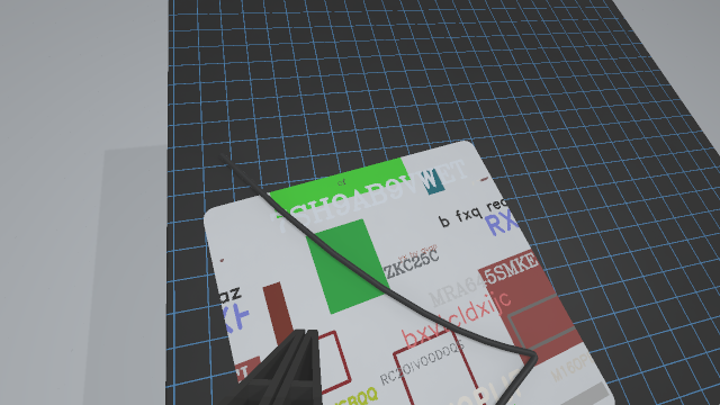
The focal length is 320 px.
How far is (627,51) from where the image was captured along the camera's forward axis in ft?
1.727

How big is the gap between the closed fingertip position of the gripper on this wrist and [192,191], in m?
0.298

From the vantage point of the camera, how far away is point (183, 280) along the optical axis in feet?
0.993

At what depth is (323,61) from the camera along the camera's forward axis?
429 mm

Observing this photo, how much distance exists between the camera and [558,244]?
0.372 m

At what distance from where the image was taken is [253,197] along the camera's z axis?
343 mm

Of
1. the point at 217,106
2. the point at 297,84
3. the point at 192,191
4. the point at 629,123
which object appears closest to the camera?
the point at 192,191

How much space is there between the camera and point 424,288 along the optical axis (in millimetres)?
331

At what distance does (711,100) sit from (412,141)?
7.058ft

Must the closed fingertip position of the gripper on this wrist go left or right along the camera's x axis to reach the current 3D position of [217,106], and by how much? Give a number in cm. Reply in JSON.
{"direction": "left", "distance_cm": 15.2}

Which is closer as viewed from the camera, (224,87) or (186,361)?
(186,361)

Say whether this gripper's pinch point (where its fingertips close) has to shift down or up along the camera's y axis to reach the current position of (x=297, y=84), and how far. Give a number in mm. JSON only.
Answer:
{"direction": "up", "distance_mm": 190}

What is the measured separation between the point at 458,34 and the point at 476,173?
236 millimetres

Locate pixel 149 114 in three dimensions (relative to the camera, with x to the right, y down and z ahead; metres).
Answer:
(-0.762, -0.319, 1.171)

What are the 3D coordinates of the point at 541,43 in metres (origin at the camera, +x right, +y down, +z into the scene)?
(0.283, -0.248, 0.505)

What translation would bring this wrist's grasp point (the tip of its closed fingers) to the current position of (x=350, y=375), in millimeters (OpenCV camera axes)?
(6, 113, 201)

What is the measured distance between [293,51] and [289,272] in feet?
0.957

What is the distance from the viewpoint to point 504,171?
1.316 ft

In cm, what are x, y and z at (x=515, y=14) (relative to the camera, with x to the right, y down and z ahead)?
(25.2, -30.5, 52.4)

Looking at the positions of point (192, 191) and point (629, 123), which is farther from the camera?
point (629, 123)

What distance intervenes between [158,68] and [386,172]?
1288mm

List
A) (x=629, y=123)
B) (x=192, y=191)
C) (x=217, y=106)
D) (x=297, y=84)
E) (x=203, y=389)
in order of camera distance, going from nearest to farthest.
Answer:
(x=203, y=389)
(x=192, y=191)
(x=217, y=106)
(x=297, y=84)
(x=629, y=123)

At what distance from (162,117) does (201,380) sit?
1164mm

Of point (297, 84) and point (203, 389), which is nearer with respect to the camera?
point (203, 389)

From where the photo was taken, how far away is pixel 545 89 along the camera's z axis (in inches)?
18.36

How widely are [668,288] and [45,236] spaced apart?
1.423m

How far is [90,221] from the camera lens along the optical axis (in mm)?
1002
